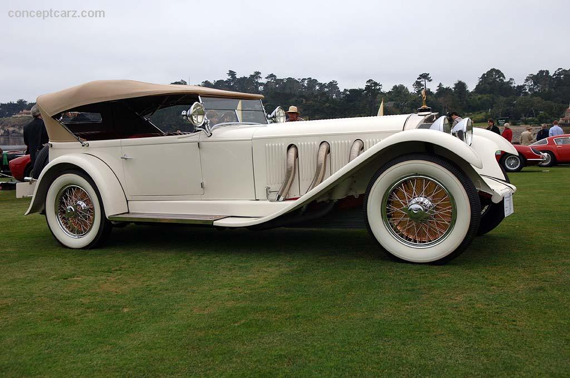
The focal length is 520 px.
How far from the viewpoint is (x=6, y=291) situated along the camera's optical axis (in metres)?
4.00

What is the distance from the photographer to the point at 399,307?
327 cm

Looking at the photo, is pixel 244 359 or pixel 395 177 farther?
pixel 395 177

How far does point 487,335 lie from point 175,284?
2.34 m

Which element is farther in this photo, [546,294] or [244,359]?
[546,294]

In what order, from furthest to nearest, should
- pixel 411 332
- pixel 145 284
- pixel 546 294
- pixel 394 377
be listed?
pixel 145 284 > pixel 546 294 > pixel 411 332 > pixel 394 377

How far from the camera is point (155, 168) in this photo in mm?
5559

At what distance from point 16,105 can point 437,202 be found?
76001 mm

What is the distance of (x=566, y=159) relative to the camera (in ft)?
57.8

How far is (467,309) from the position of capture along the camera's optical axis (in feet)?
10.5

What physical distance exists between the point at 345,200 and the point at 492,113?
5037cm

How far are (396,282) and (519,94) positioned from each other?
3093 inches

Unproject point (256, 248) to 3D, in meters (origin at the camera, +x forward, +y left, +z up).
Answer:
(5.38, 0.29, -0.62)

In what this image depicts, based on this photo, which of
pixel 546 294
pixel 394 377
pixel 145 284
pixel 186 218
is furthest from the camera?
pixel 186 218

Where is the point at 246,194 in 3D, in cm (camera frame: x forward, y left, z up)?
(521, 39, -6)

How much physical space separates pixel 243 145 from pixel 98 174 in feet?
5.41

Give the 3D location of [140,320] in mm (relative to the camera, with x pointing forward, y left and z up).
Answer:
(3273, 912, -831)

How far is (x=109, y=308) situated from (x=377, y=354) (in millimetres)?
1911

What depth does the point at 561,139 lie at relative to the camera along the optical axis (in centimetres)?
1795

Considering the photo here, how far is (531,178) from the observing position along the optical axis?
41.8 ft

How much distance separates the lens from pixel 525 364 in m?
2.43

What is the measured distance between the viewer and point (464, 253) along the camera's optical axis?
4.69 m

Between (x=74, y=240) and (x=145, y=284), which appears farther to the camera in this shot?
(x=74, y=240)
